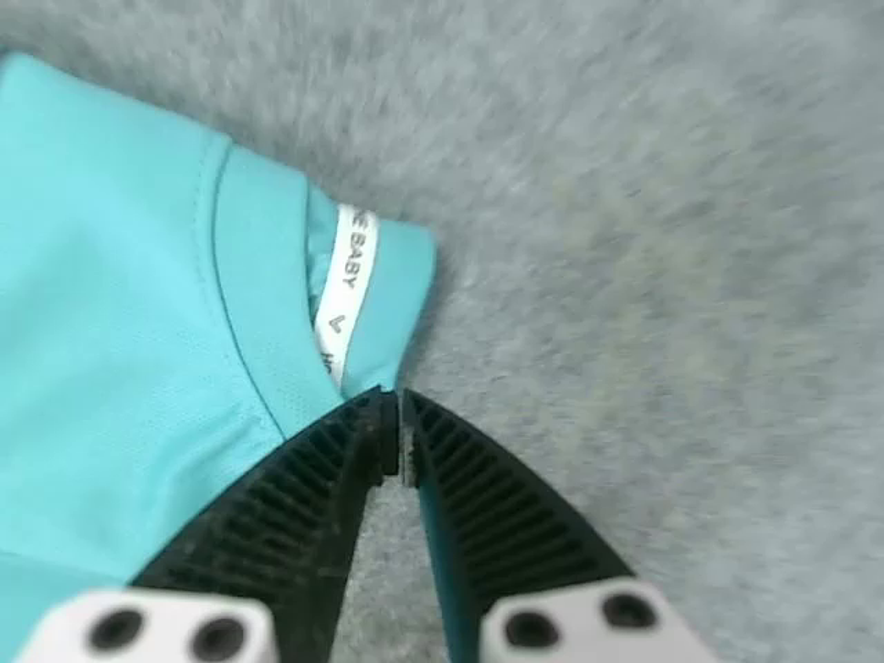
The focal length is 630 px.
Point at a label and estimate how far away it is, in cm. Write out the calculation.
Location: (343, 296)
Edge pixels: (328, 368), (361, 211)
Span in pixels = sqrt((361 - 328)^2 + (368 - 211)^2) = 160 px
Physical span: about 4.1 cm
Distance = focal length * physical span / span in pixels = 630 * 4.1 / 160 = 16.1 cm
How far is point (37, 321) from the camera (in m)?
0.15
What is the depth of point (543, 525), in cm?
9.4
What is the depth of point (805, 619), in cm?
23.6
